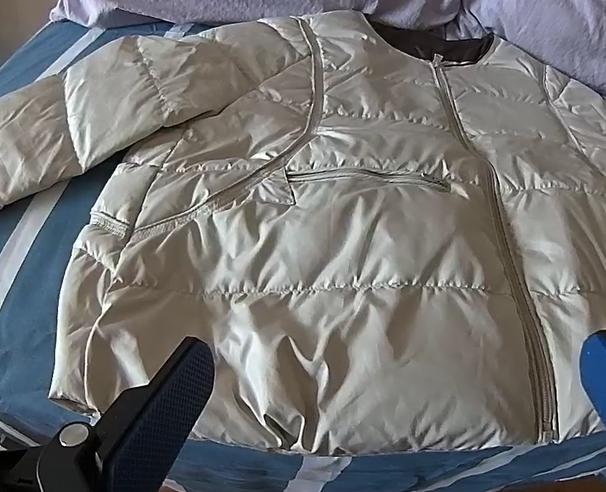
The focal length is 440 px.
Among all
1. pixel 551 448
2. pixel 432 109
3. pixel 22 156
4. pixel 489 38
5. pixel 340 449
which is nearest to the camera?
pixel 340 449

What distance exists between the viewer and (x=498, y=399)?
0.215 m

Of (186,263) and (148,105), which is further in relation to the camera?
(148,105)

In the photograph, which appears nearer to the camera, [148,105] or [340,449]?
[340,449]

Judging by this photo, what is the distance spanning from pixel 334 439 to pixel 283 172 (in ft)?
0.639

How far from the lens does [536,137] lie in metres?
0.412

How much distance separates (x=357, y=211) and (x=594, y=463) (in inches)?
13.72

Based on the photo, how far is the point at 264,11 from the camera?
548 mm

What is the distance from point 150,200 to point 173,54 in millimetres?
199

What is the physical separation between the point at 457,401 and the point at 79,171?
33.7 centimetres

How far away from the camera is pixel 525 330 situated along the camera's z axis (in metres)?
0.250

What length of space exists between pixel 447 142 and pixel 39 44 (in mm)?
585

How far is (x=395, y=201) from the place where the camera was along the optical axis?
0.296 metres

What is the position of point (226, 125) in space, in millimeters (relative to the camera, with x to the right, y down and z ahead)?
(-70, -103, 377)

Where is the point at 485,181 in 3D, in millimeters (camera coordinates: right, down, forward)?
(148, -53, 336)

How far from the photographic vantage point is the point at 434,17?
554mm

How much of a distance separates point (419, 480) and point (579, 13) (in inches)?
24.29

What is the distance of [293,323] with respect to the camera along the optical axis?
25.0cm

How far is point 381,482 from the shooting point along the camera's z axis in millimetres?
309

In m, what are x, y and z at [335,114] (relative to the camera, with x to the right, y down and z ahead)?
(0.028, -0.124, 0.406)

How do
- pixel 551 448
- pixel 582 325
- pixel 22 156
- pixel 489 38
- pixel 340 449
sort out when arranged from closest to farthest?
pixel 340 449, pixel 582 325, pixel 551 448, pixel 22 156, pixel 489 38

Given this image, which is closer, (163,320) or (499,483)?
(163,320)

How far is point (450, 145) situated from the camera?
34.8 centimetres
